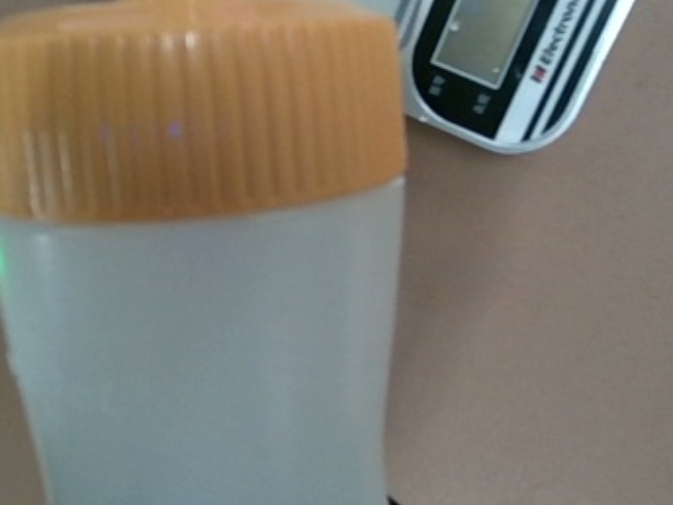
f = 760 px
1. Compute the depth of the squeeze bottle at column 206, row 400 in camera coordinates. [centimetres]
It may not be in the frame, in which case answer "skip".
roughly 7.2 centimeters
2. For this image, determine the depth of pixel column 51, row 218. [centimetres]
roughly 6.7 centimeters
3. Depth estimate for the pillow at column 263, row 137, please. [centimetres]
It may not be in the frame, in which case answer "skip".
skip
